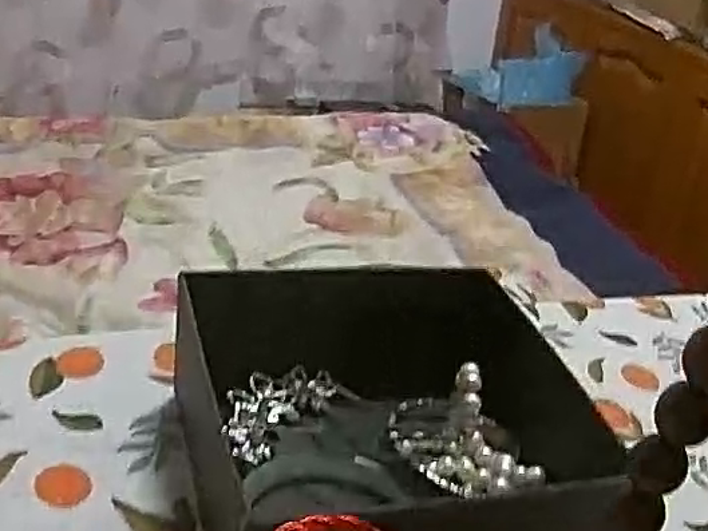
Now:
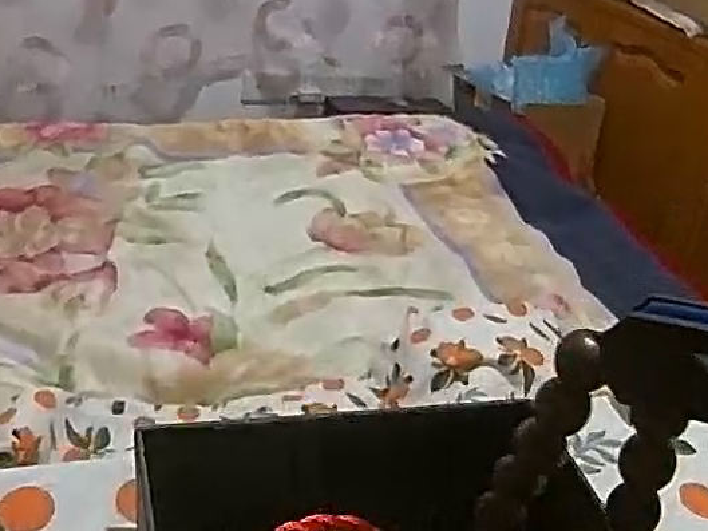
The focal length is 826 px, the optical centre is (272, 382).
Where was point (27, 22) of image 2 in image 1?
[34, 24]
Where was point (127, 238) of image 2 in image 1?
[136, 219]
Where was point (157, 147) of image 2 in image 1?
[162, 139]
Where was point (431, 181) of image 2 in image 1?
[420, 171]
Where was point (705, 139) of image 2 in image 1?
[683, 137]
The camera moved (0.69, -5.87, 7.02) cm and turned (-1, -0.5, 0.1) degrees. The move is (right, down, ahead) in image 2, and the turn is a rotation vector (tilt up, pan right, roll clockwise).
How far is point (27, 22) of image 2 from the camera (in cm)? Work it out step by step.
In image 1: (34, 24)
Lens distortion: too large to triangulate
Estimated depth ≈ 175.5 cm
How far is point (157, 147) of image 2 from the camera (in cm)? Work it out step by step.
In image 1: (162, 139)
Lens distortion: too large to triangulate
Estimated depth ≈ 122.8 cm
